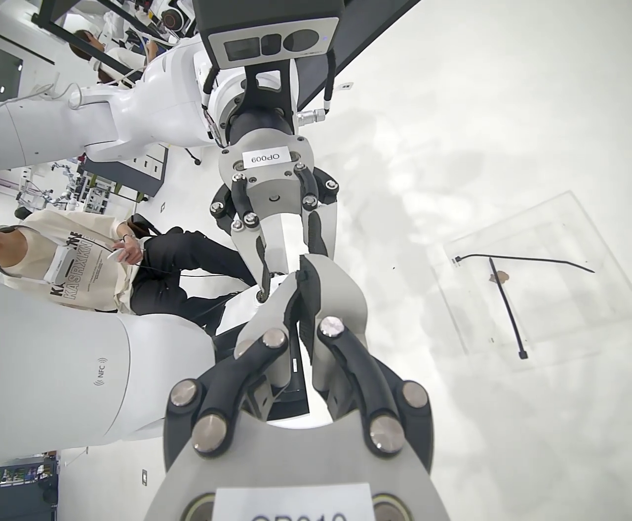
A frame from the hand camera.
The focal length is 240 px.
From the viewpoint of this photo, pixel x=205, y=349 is 46.1 centimetres away.
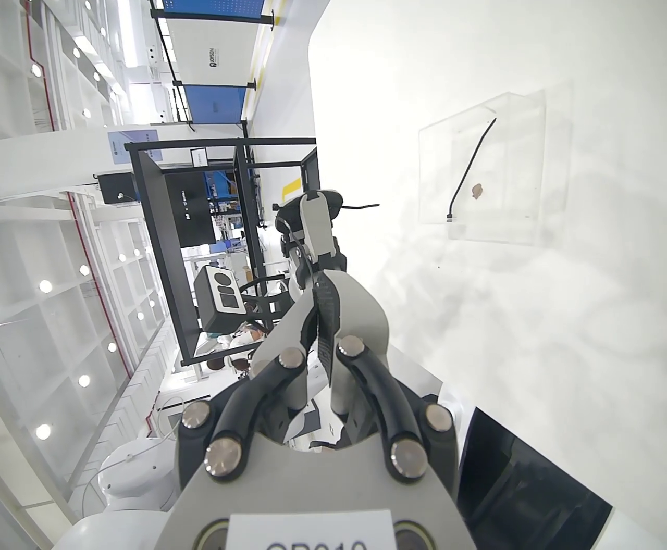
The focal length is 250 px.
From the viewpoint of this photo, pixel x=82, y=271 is 350.9 centimetres away.
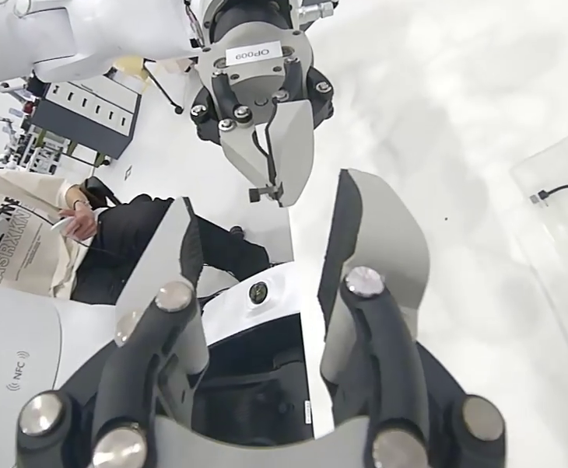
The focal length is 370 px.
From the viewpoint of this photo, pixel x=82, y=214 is 104.0 centimetres away.
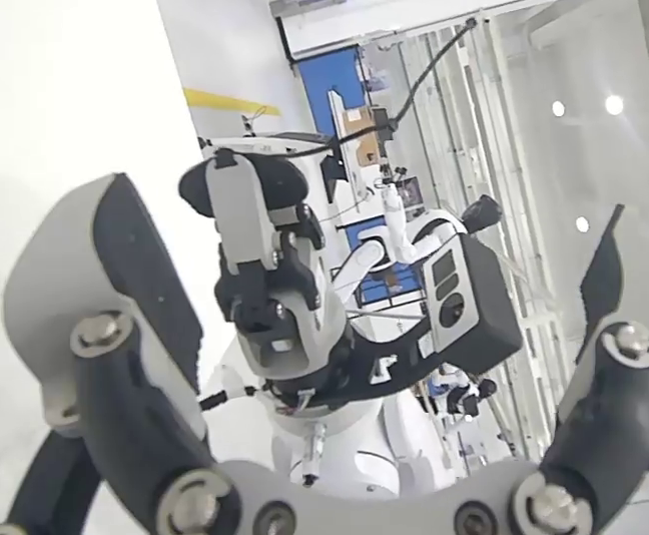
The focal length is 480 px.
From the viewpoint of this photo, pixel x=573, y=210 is 557.2 centimetres away.
